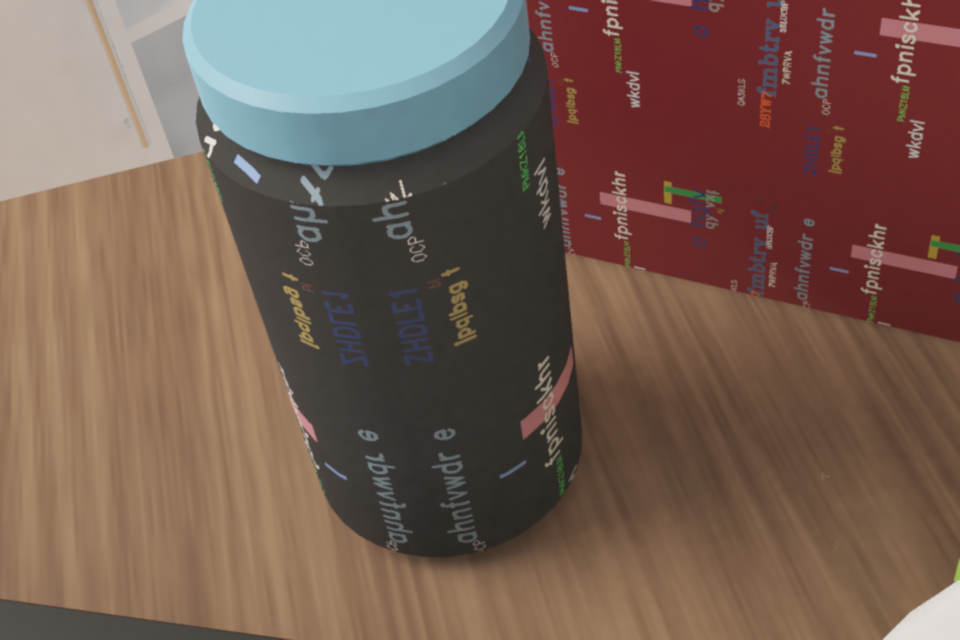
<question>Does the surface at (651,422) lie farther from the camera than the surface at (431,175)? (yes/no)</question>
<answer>yes</answer>
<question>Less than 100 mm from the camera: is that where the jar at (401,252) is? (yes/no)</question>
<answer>no</answer>
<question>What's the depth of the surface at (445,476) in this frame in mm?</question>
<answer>It's roughly 282 mm from the lens.</answer>
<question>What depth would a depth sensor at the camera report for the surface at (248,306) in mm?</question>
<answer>Around 377 mm.</answer>
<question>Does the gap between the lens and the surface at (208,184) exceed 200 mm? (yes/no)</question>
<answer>yes</answer>
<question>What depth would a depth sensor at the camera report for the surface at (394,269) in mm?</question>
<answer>236 mm from the camera.</answer>
